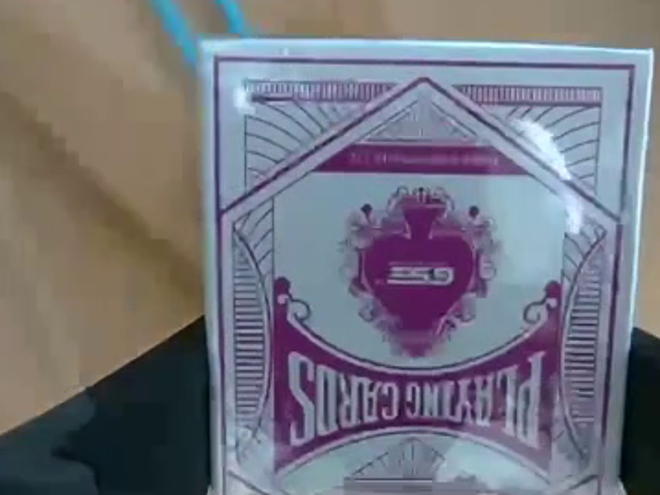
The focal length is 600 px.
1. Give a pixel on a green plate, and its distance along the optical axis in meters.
Not visible.
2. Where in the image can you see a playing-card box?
(427, 265)
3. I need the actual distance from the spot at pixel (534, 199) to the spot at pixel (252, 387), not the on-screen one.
0.05 meters.
